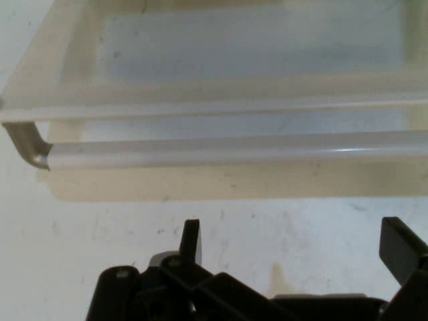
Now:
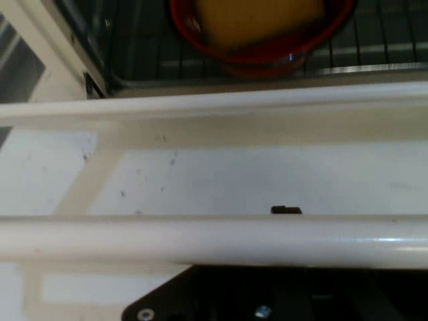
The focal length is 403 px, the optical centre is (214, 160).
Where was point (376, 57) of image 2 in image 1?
out of view
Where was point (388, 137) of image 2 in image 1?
out of view
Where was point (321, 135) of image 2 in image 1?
out of view
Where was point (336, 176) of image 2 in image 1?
[281, 13]
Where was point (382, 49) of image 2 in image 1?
out of view
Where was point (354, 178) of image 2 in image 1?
[296, 14]
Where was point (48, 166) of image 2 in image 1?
[32, 15]
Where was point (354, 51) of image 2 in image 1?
out of view
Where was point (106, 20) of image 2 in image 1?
out of view
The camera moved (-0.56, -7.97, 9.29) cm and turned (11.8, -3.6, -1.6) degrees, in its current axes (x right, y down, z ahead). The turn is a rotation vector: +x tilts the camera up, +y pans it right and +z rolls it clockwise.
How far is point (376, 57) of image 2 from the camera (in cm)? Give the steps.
Match in image 1: out of view, so can't triangulate
Depth by eye ≈ 38.2 cm
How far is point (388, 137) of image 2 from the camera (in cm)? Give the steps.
Match in image 1: out of view, so can't triangulate
Depth by eye ≈ 37.7 cm
